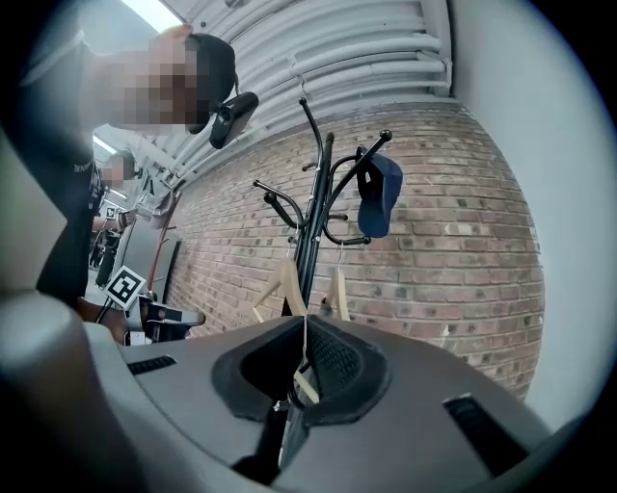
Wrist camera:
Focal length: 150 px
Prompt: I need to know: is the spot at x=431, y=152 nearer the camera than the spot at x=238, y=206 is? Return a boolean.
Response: True

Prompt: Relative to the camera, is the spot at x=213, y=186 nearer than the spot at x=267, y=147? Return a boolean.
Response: False

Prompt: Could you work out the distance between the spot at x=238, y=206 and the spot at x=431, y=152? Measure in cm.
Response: 124.0 cm

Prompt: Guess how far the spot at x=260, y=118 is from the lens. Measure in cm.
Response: 105.7 cm

